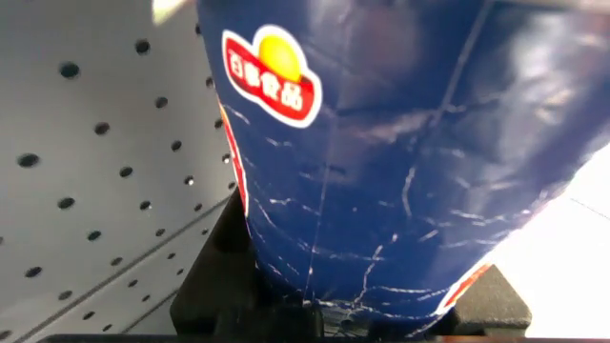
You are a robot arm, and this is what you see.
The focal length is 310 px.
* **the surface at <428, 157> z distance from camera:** 0.041 m
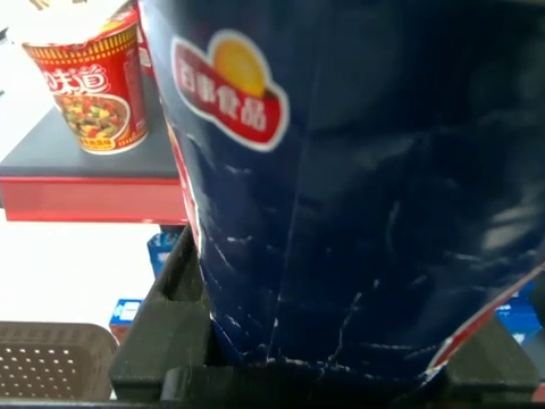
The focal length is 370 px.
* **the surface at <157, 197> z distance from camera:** 0.311 m
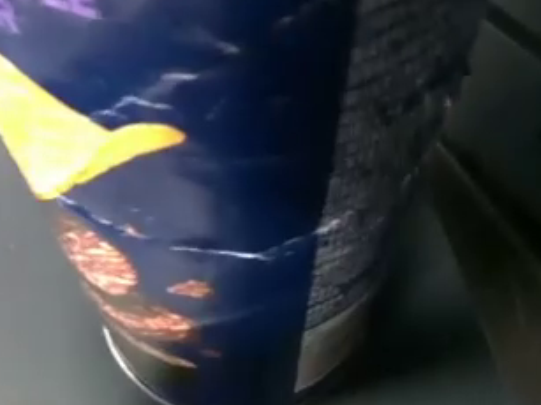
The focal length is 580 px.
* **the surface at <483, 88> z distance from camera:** 0.129 m
